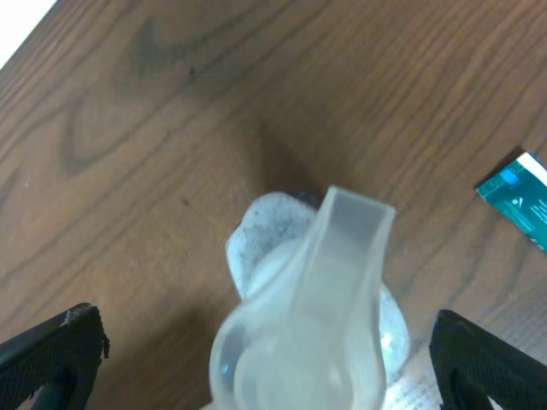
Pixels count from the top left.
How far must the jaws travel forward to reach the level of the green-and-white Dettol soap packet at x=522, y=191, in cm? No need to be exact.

11

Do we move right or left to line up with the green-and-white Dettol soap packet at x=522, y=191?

right

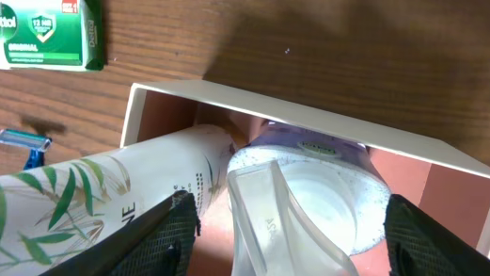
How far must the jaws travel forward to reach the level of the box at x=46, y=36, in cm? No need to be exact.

15

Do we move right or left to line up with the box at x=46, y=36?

left

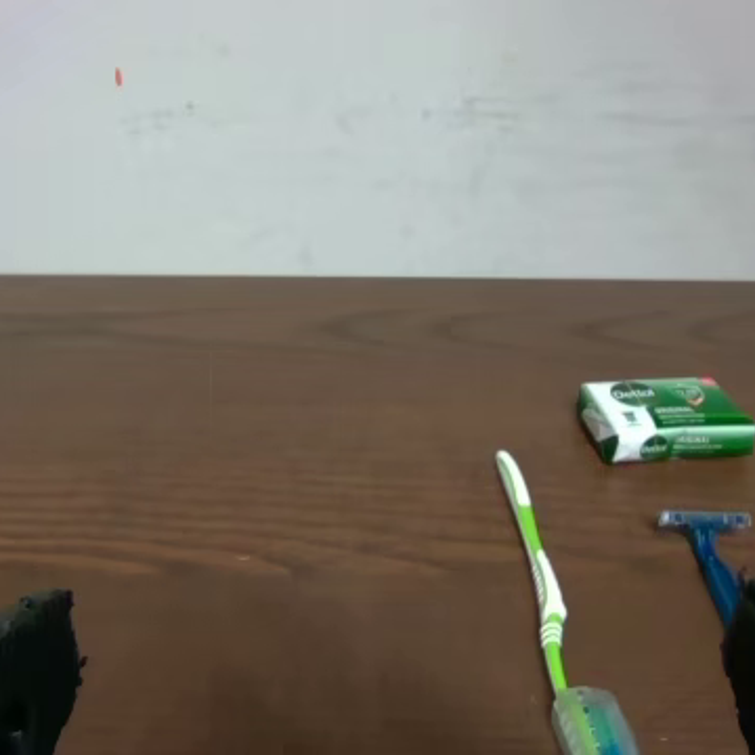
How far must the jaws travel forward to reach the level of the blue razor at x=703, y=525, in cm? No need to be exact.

20

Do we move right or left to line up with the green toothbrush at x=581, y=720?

right

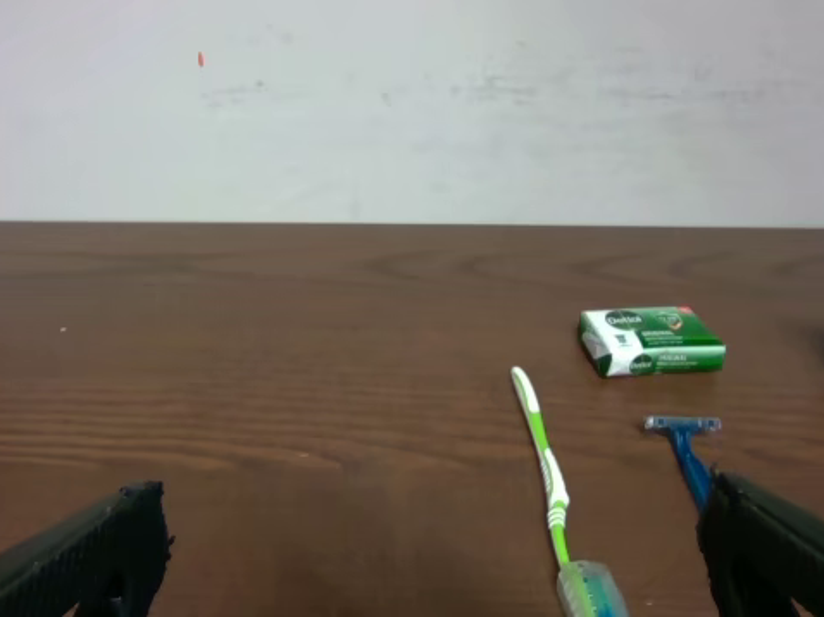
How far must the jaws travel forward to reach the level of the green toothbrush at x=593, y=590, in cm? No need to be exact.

9

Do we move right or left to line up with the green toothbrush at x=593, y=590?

right

